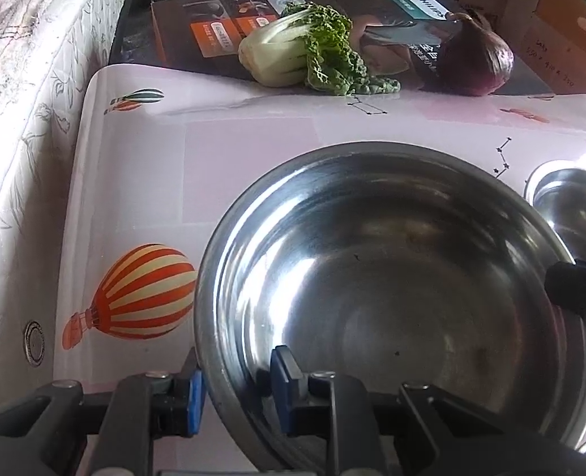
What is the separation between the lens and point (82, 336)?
22.2cm

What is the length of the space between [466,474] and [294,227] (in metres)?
0.131

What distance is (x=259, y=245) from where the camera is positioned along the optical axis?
16.7 centimetres

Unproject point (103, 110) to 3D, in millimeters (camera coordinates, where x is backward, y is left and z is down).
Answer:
(-352, 172, -122)

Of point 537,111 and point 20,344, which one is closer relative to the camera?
point 20,344

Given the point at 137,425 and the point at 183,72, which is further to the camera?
the point at 183,72

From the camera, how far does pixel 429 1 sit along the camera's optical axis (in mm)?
650

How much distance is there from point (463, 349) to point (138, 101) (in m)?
0.324

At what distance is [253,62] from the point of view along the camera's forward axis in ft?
1.330

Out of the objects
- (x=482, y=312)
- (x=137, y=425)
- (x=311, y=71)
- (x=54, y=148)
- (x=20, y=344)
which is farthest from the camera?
(x=54, y=148)

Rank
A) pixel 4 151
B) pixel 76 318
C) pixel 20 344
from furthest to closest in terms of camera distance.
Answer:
pixel 20 344
pixel 4 151
pixel 76 318

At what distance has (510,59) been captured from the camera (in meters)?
0.427

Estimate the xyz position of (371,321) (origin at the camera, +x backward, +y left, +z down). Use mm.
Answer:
(-179, -35, 36)

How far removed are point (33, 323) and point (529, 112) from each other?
0.560 meters

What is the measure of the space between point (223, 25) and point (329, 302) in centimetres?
47.6

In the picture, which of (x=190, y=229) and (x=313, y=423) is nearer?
(x=313, y=423)

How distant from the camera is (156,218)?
0.872 ft

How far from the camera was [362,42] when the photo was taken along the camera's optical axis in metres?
0.525

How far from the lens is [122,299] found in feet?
0.757

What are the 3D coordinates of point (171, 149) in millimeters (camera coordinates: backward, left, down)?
(-303, 90, -67)

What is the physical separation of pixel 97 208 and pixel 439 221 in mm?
224

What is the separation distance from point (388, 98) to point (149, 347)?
31.0cm

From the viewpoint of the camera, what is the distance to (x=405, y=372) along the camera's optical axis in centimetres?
17.0
